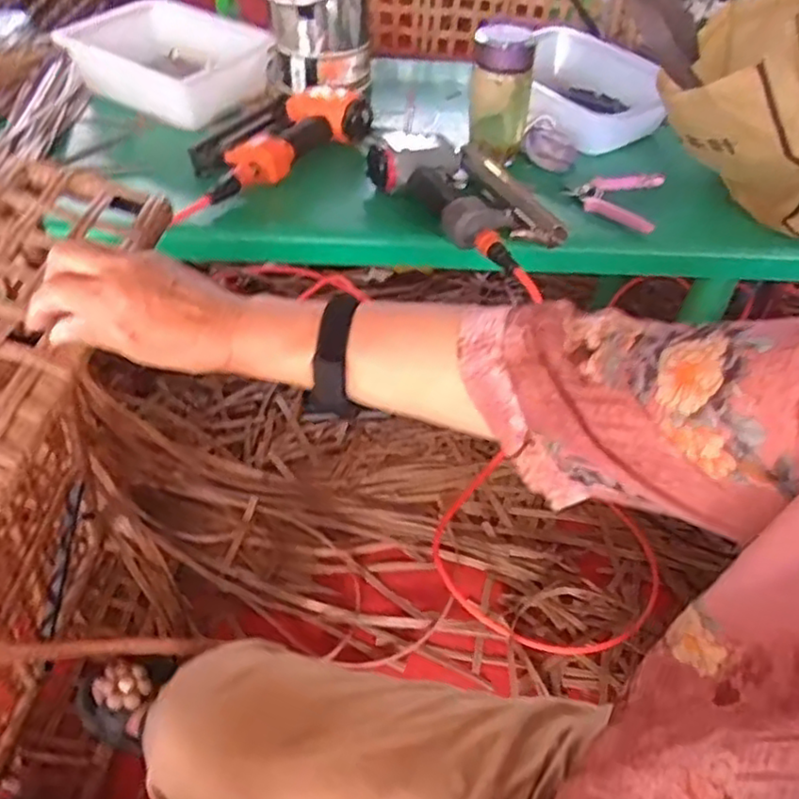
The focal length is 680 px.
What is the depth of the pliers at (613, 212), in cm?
89.9
